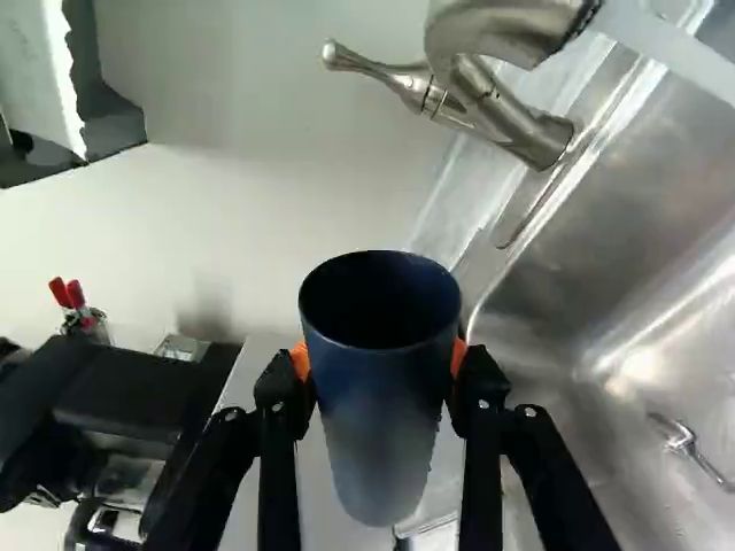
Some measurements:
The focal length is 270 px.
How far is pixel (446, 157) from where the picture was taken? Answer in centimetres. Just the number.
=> 41.0
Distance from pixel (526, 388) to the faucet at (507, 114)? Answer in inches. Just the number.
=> 12.6
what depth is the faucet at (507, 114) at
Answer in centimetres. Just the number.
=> 25.0
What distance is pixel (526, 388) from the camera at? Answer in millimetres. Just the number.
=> 359
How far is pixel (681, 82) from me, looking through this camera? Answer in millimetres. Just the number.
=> 224
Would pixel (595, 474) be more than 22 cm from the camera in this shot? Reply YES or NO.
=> YES
